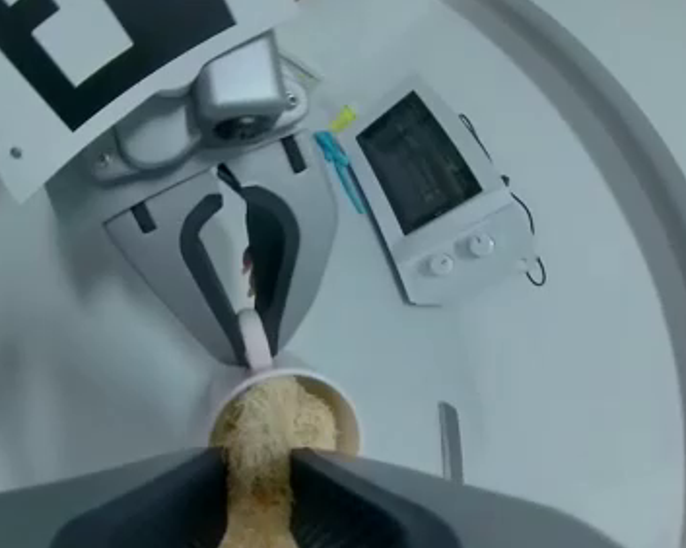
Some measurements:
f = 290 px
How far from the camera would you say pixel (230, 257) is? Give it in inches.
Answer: 10.8
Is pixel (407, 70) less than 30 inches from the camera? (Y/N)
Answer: N
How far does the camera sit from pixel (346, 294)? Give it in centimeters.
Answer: 42.6
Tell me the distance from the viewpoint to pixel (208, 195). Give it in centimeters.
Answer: 10.6
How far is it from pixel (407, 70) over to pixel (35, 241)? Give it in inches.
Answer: 52.8
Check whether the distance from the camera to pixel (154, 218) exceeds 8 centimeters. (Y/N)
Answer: Y
